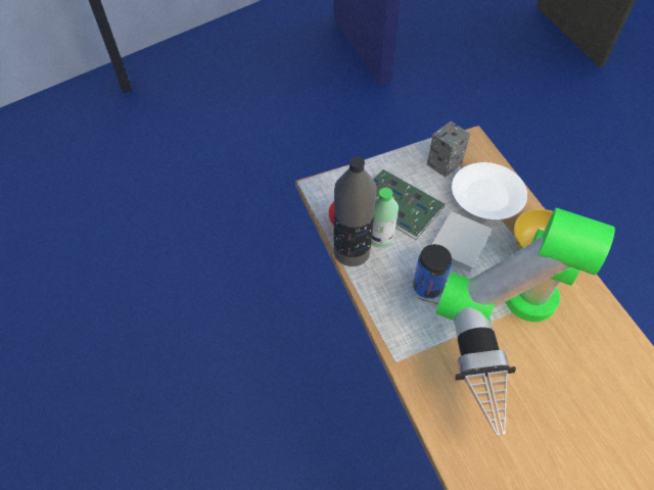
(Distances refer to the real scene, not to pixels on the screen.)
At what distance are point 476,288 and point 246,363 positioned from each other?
4.361ft

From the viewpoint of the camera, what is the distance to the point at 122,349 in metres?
2.232

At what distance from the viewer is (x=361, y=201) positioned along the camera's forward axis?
3.812ft

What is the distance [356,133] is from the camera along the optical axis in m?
2.909

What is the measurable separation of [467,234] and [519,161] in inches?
62.29

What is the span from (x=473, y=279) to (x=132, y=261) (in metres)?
1.777

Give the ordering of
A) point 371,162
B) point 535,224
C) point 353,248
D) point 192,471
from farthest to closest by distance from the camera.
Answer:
1. point 192,471
2. point 371,162
3. point 535,224
4. point 353,248

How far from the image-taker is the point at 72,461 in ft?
6.531

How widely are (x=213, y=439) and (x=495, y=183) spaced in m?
1.312

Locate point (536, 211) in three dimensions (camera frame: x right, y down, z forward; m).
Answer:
(0.506, -0.080, 1.384)

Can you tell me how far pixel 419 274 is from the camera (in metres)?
1.246

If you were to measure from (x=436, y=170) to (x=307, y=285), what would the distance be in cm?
101.9

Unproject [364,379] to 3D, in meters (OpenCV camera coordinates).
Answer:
(0.140, 0.506, 2.159)

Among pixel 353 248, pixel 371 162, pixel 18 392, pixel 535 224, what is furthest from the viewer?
pixel 18 392

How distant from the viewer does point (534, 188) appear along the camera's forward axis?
2.696m

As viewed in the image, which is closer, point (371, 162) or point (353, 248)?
point (353, 248)

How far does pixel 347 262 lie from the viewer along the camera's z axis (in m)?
1.343

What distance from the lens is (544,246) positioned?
3.138 feet

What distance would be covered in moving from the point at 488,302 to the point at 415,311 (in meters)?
0.252

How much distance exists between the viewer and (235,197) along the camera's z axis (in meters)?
2.670

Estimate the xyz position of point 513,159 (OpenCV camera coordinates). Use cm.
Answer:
(91.0, -41.6, 280.1)

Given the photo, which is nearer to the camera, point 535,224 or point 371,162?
point 535,224
